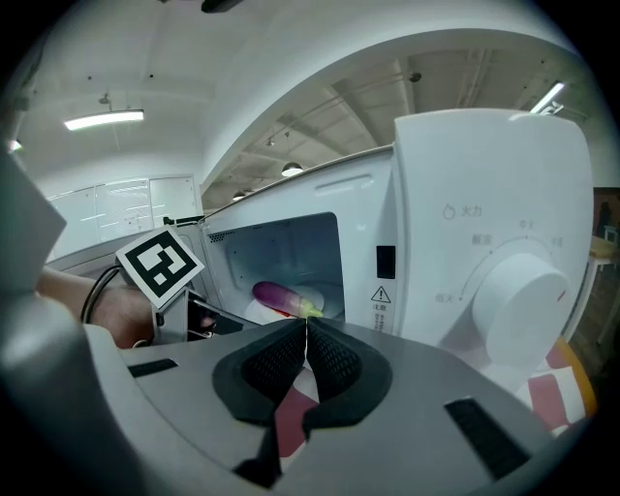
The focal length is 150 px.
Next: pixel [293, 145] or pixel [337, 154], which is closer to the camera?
Pixel [293, 145].
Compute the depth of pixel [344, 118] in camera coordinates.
3.26 m.
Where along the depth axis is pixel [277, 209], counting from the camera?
0.14 m.
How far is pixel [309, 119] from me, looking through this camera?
3.15 m.
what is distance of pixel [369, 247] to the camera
0.09 m.
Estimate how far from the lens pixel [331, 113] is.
3.01 m.
